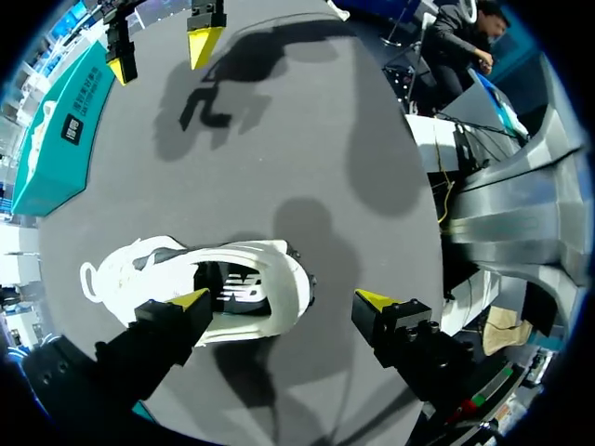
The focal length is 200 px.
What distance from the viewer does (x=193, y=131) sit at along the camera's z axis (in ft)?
0.786

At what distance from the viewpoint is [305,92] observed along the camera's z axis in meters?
0.256

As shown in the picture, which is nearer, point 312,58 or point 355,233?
point 355,233

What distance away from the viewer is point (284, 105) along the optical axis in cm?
25.2

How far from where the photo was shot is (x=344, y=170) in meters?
0.248

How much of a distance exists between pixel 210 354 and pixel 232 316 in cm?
11.1

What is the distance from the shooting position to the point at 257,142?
24.4 centimetres

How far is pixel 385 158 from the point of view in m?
0.254

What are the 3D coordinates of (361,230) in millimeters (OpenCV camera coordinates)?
(90, 11, 243)

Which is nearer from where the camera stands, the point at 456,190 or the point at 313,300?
the point at 313,300

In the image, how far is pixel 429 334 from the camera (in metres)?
0.053

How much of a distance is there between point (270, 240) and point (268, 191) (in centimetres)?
5.9

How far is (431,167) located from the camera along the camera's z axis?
0.501 meters

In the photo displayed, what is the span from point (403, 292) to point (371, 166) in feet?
0.614

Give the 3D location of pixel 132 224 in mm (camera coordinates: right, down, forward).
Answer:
(-234, 3, 221)

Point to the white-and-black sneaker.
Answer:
[279,269]

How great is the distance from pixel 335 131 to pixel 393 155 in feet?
0.316

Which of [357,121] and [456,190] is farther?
[456,190]
